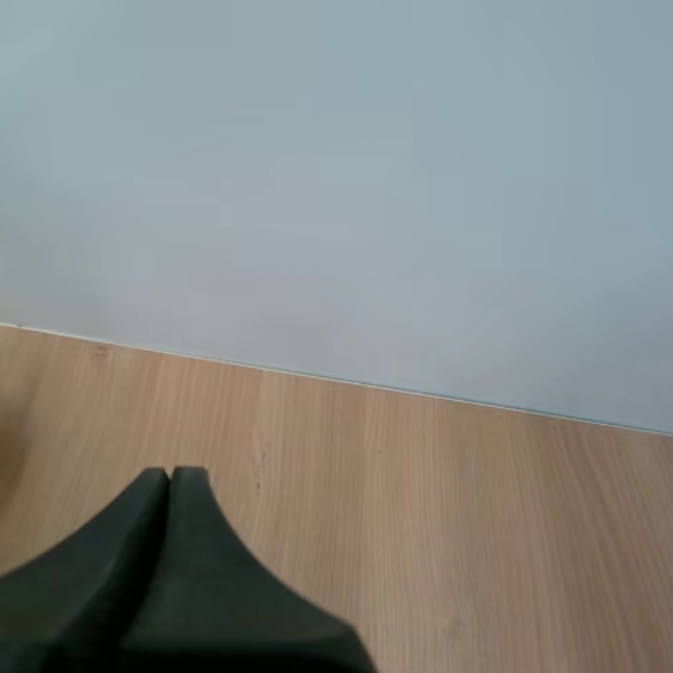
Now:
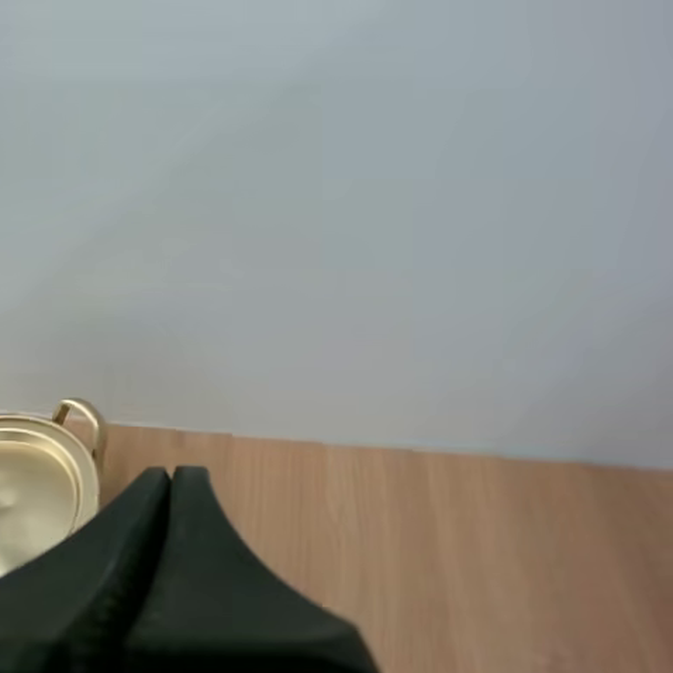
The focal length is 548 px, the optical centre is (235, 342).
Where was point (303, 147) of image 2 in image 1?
[240, 25]
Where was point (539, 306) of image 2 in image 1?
[516, 255]
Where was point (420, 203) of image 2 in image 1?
[389, 118]
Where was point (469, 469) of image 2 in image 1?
[409, 410]
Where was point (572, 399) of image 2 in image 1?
[531, 352]
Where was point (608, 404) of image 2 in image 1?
[569, 361]
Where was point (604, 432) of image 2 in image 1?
[557, 386]
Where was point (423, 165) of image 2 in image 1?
[399, 68]
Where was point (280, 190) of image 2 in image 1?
[209, 83]
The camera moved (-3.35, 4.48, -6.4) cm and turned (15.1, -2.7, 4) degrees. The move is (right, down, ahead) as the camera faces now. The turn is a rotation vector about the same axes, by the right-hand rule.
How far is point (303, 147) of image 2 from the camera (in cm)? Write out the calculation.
Match in image 1: (240, 25)
Lens distortion: small
With the camera's turn undone = (240, 25) rotated by (-15.1, 2.7, -4) degrees = (249, 195)
Disparity in x = 249 - 303 = -54 px
Pixels from centre = 249 - 235 = 14 px
Depth = (focal length * move right - pixels from centre * move ahead) / disparity = (548 * (-3.35) - 14 * (-6.4)) / (-54) = (-1835.8 - (-89.6)) / (-54) = -1746.2 / (-54) = 32.3 cm
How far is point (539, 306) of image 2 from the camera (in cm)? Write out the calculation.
Match in image 1: (516, 255)
Lens distortion: small
With the camera's turn undone = (516, 255) rotated by (-15.1, 2.7, -4) degrees = (544, 379)
Disparity in y = 379 - 306 = 73 px
Pixels from centre = 379 - 342 = 37 px
Depth = (focal length * move down - pixels from centre * move ahead) / disparity = (548 * 4.48 - 37 * (-6.4)) / 73 = (2455.04 - (-236.8)) / 73 = 2691.84 / 73 = 36.9 cm
